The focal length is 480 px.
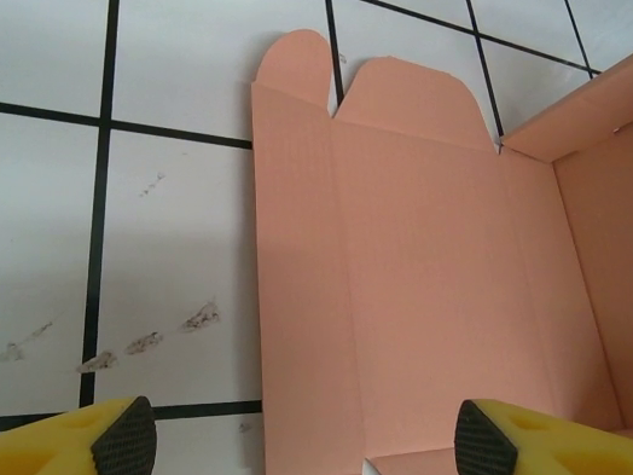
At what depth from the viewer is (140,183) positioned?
0.549 ft

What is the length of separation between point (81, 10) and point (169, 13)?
0.113 ft

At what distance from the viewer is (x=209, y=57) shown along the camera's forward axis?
199mm

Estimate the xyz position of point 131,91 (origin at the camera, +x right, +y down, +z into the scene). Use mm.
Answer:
(-70, -55, 178)

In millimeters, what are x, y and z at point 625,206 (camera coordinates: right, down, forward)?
(150, -15, 236)

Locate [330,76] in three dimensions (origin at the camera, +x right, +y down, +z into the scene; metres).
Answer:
(0.006, -0.075, 0.224)

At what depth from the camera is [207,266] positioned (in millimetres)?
167

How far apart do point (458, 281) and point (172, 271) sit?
0.125 meters

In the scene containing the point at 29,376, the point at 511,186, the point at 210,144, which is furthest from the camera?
the point at 511,186

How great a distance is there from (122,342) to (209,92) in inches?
4.10

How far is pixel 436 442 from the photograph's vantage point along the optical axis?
182 mm

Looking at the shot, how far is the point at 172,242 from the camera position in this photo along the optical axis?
16.5cm

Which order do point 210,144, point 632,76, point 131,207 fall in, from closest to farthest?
point 131,207, point 210,144, point 632,76

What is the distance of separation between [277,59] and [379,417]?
155mm

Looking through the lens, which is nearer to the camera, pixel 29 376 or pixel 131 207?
pixel 29 376

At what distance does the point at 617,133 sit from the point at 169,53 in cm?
21.5

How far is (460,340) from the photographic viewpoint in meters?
0.205

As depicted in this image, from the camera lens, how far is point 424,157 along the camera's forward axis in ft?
0.765

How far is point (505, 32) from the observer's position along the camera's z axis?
0.992 ft

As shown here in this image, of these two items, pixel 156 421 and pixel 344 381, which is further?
pixel 344 381

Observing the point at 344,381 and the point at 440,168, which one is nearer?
the point at 344,381

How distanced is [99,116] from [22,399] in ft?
0.320

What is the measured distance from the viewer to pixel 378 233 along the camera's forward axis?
8.09 inches
